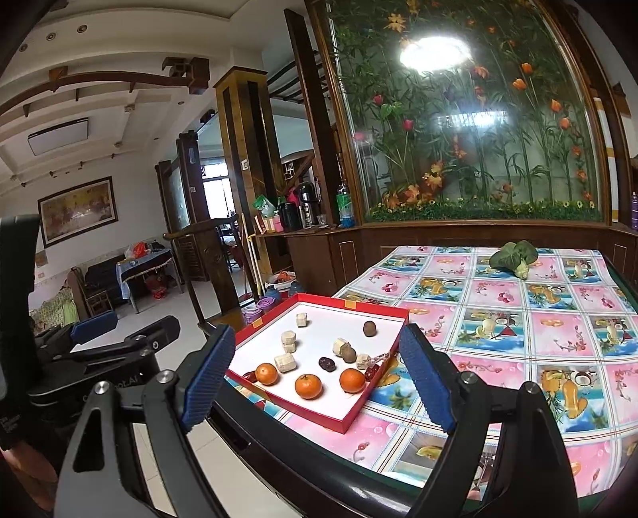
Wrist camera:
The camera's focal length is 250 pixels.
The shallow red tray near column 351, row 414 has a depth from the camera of 0.24 meters.
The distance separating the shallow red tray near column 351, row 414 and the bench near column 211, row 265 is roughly 1.17 meters.
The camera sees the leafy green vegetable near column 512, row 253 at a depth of 0.48 meters.
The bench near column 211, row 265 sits 1.23 meters from the camera.
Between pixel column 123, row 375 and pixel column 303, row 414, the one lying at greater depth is pixel column 303, row 414.
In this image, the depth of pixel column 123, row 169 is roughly 3.55 meters.
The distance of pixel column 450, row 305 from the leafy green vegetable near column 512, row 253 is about 0.25 meters.
